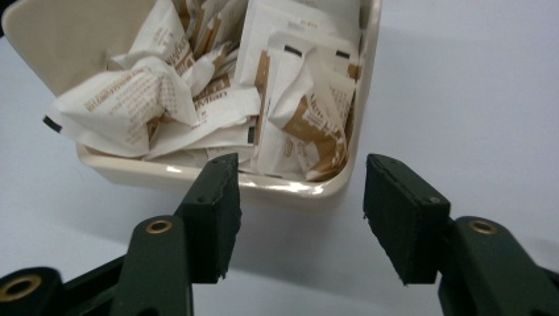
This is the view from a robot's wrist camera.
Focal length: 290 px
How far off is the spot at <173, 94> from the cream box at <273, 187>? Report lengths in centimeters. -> 7.1 cm.
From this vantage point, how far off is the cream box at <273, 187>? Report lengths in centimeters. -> 10.1 cm.
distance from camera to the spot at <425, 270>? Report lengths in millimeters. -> 73 mm.
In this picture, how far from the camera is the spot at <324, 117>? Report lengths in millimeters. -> 118 mm.
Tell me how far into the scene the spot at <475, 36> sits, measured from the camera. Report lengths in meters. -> 0.248 m.
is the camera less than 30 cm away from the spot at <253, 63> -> Yes.
